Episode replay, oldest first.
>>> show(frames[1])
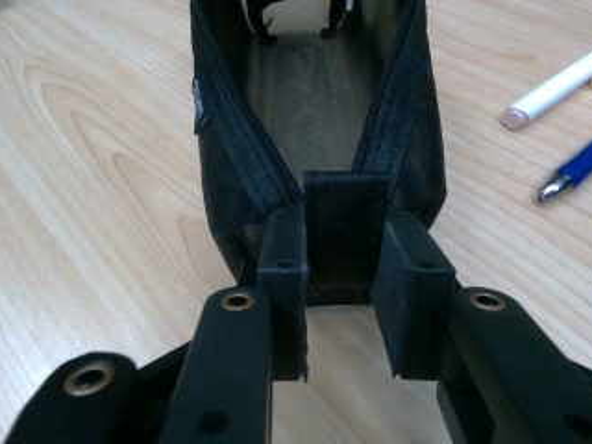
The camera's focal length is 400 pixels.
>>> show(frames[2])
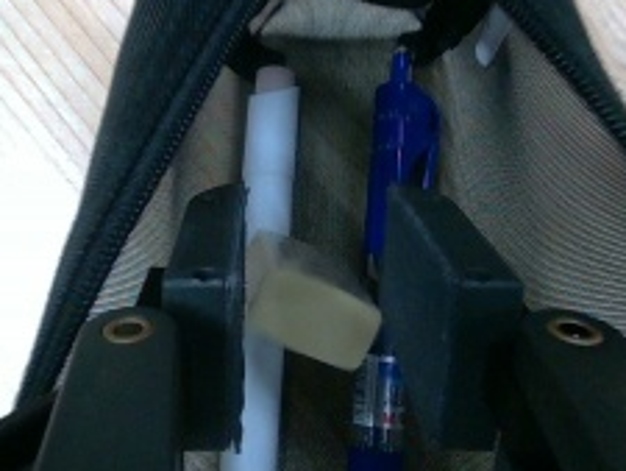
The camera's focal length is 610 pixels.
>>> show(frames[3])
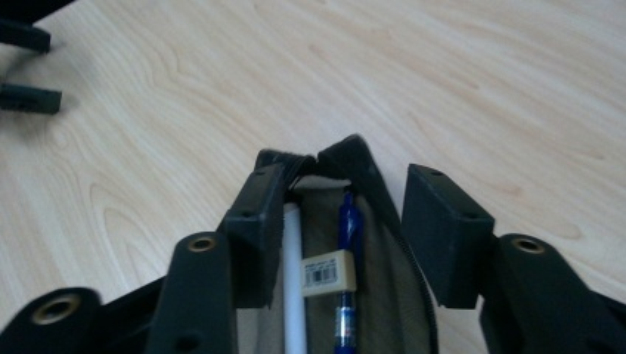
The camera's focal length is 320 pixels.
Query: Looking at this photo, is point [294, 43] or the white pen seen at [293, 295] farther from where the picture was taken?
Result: point [294, 43]
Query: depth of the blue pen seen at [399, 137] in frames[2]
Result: ~141 mm
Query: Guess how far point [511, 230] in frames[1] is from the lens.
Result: ~172 mm
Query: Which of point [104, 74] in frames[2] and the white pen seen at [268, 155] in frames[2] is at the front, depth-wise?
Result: the white pen seen at [268, 155] in frames[2]
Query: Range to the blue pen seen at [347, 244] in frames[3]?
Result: ~208 mm
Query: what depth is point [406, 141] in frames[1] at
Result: ~104 mm
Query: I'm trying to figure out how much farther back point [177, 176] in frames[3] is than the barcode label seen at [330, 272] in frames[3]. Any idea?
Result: ~64 mm
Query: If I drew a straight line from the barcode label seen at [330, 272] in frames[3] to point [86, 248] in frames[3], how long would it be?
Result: ~181 mm
